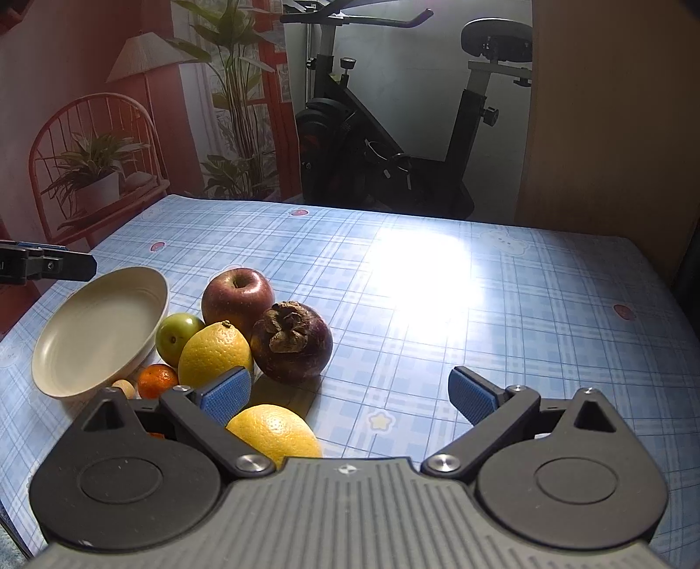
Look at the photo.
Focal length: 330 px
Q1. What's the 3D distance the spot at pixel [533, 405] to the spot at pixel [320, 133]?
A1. 1215 mm.

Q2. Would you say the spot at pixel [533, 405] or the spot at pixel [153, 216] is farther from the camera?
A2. The spot at pixel [153, 216].

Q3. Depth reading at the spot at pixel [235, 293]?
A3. 241 mm.

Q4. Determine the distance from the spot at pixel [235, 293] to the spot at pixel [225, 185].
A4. 885 mm.

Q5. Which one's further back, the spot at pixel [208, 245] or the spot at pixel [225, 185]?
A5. The spot at pixel [225, 185].

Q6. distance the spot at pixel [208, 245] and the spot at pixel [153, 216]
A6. 224 mm.

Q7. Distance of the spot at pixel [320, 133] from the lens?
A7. 1114 mm.

